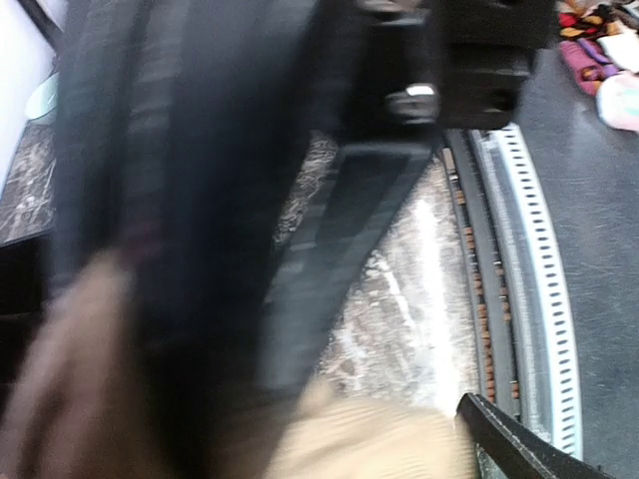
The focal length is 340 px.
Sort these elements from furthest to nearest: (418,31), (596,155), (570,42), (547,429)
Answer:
1. (570,42)
2. (596,155)
3. (547,429)
4. (418,31)

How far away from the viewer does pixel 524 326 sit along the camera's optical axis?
30.5cm

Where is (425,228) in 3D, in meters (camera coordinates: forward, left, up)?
(0.354, -0.123, 0.014)

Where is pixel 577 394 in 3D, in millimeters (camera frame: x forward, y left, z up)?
(270, -292, -169)

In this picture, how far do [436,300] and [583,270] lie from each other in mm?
197

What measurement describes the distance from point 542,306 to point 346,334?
0.218 metres

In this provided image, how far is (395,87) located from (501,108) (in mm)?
31

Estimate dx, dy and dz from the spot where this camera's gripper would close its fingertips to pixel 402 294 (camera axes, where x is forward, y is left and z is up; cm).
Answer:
(23.9, -8.9, 0.0)

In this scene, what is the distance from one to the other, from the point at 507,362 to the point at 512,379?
0.064ft

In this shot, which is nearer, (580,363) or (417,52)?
(417,52)

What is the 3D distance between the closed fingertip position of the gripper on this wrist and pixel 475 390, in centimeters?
27.3

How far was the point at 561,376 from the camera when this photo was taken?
0.280 m

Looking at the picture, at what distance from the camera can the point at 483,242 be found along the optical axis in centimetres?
34.2

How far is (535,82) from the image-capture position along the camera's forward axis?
16.31 inches

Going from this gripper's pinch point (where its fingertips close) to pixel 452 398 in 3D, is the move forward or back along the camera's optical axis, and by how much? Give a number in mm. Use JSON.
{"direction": "forward", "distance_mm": 199}

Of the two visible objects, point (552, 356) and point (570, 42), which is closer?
point (552, 356)

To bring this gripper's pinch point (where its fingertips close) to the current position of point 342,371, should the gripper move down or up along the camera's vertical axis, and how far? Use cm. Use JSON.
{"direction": "down", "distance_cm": 7.1}

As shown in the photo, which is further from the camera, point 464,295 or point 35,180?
point 35,180

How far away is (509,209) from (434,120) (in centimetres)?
36.0

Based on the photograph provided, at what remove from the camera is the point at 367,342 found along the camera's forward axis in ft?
1.046

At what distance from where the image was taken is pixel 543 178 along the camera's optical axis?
359mm

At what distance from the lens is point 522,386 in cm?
28.4

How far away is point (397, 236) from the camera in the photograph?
1.158ft

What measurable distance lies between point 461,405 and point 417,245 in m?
0.269

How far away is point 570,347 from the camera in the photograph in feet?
0.949

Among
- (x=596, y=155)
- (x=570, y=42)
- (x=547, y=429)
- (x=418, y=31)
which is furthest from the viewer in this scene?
(x=570, y=42)

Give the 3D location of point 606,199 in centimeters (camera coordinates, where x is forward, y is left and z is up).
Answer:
(34.2, -40.0, 5.7)
